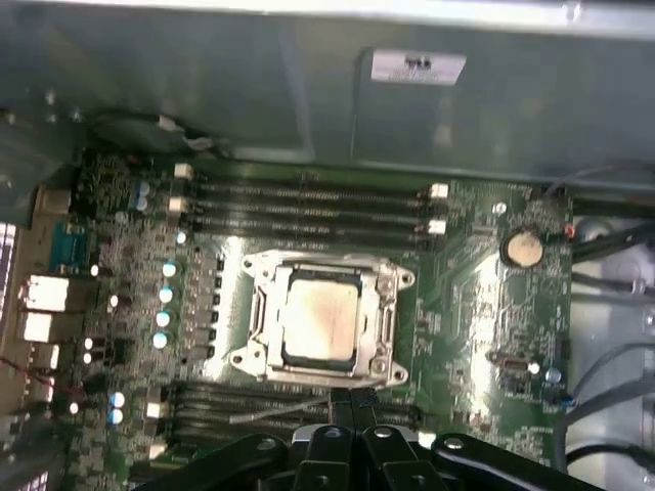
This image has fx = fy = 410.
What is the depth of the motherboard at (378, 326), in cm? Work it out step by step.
Actual size ≈ 29.1 cm
Edge pixels: (83, 321), (568, 330)
Size in pixels = sqrt((568 - 83)^2 + (330 - 321)^2) = 485 px
Distance from the camera = focal length * actual size / size in pixels = 410 * 29.1 / 485 = 24.6 cm
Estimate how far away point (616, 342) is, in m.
0.248
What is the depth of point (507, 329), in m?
0.238
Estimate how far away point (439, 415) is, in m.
0.233
